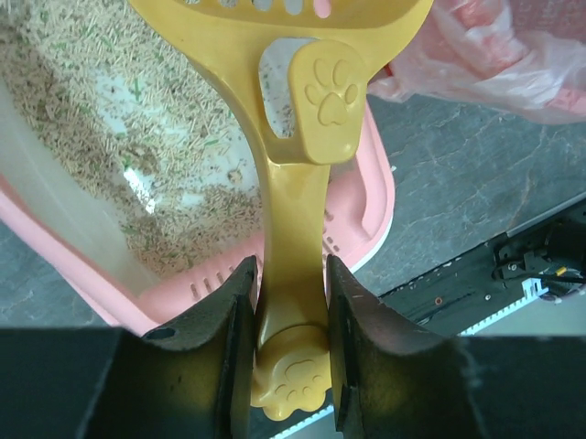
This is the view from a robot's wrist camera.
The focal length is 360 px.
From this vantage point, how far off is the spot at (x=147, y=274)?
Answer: 37.3 cm
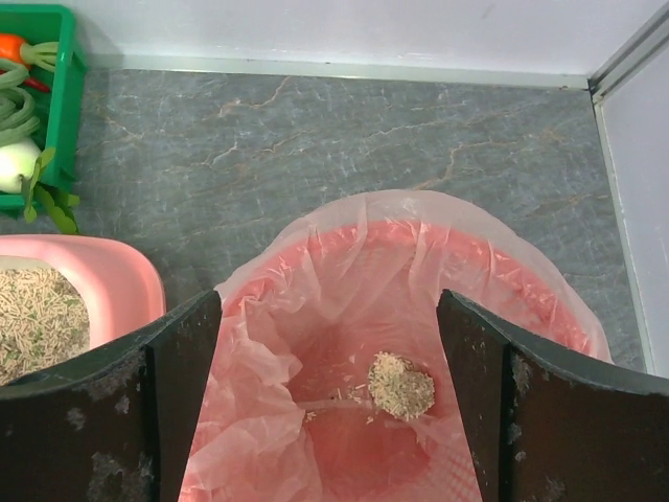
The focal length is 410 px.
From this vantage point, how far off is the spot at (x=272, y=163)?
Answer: 50.1 cm
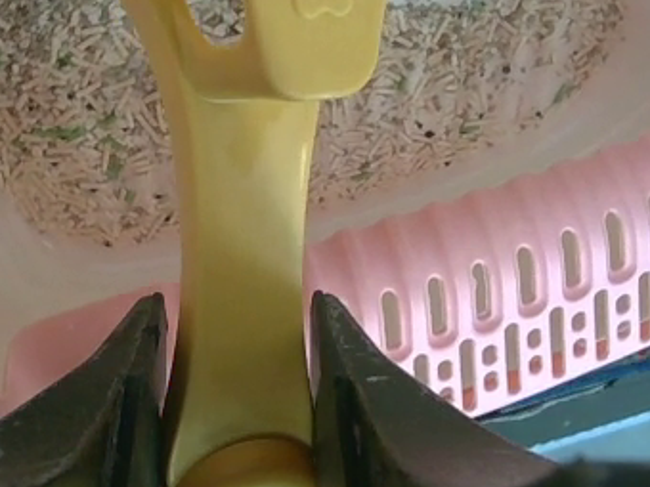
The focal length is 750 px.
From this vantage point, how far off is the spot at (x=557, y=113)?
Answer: 28.3 cm
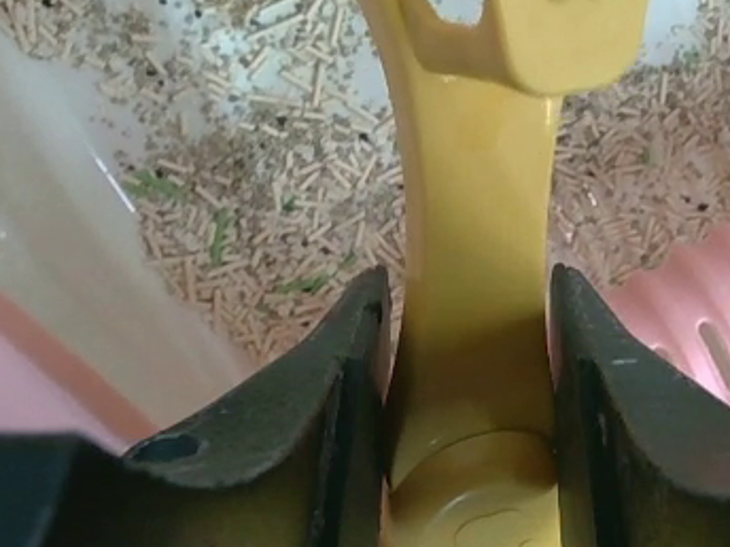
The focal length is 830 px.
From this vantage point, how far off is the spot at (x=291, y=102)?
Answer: 23.1 cm
